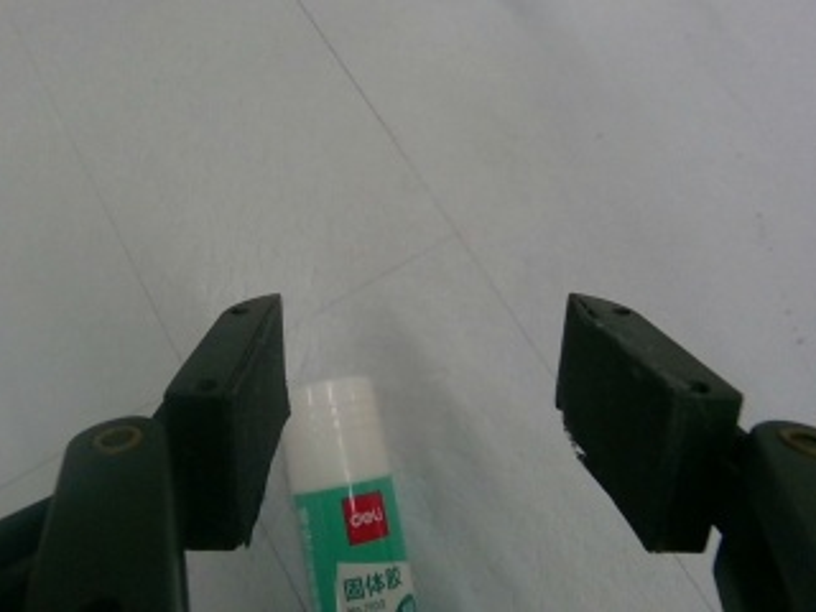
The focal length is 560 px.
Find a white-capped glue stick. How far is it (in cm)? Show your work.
Pixel: (335, 447)
Endpoints: (297, 509), (395, 491)
Span in the image = sqrt((395 - 297)**2 + (509 - 491)**2) = 100 px
Real span ~ 2.4 cm
Distance from the camera = focal length * real span / span in the image = 560 * 2.4 / 100 = 13.4 cm
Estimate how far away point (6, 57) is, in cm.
19.0
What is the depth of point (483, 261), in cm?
17.2
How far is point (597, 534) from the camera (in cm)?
15.2
